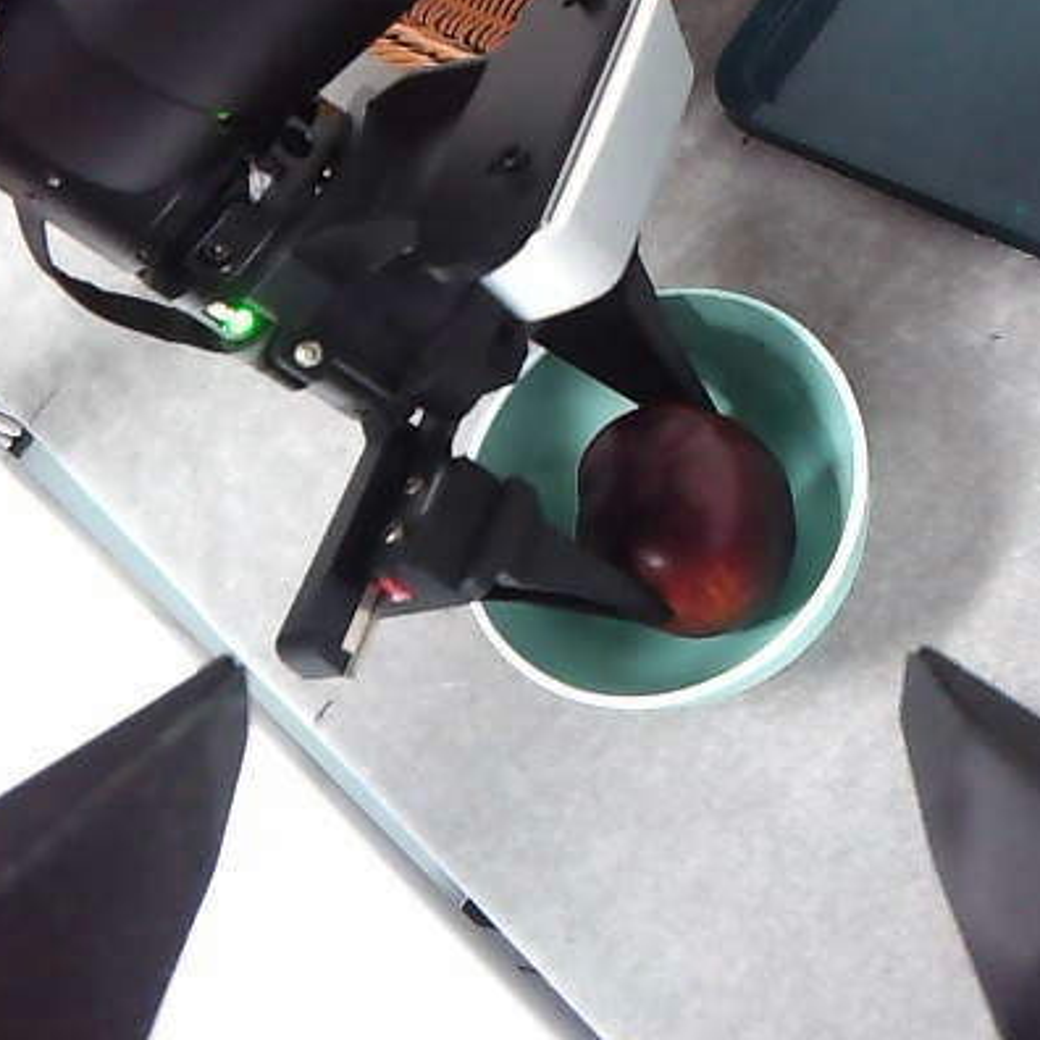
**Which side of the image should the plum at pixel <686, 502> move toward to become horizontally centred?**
Left.

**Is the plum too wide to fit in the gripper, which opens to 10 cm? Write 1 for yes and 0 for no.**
0

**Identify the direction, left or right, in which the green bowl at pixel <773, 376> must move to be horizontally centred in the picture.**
Left.

